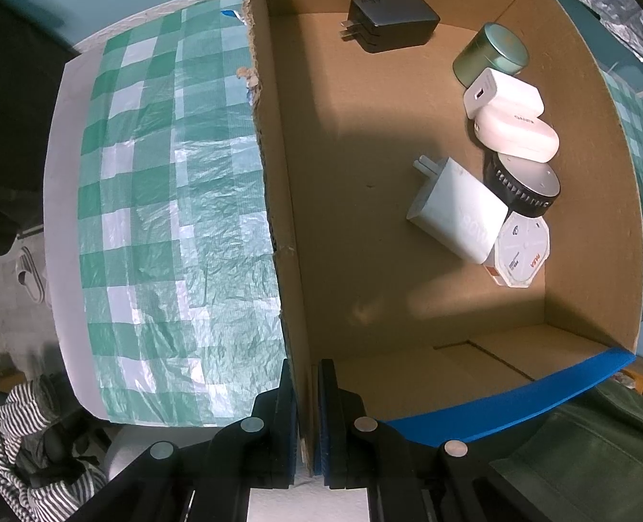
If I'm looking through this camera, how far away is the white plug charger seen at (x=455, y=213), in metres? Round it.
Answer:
About 0.17 m.
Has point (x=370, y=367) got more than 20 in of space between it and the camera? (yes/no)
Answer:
No.
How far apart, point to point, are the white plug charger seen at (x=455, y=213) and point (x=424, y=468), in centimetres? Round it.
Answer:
About 15 cm.
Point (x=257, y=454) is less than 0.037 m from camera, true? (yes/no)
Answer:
No.
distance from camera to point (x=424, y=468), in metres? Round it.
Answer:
About 0.06 m.
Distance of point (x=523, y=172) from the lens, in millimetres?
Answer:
About 164 mm.
